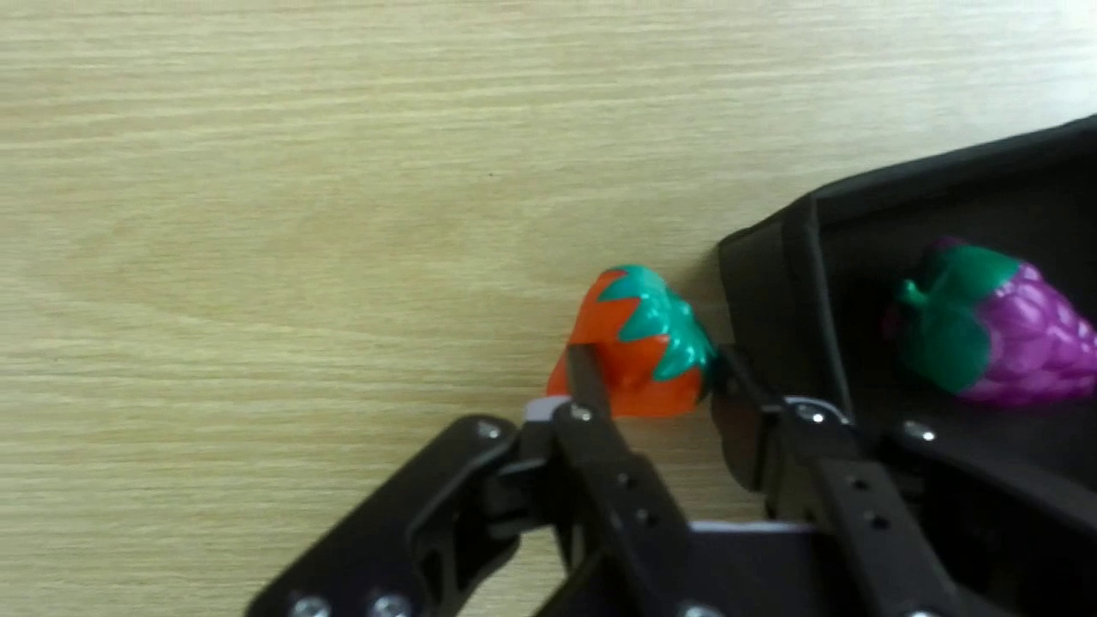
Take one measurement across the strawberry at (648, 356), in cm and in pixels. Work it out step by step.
True span ≈ 4.5 cm
Edge pixels: (599, 276), (683, 412)
Span in pixels = √((683 - 599)² + (412 - 276)²) = 160 px
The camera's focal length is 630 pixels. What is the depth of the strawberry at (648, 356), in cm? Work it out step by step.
Distance from the camera = focal length × true span / span in pixels = 630 × 4.5 / 160 = 17.7 cm
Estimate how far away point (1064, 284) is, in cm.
22.8
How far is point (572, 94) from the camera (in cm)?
22.6
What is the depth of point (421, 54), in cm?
22.4
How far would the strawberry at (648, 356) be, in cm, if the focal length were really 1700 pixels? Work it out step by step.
Distance from the camera = focal length × true span / span in pixels = 1700 × 4.5 / 160 = 47.8 cm
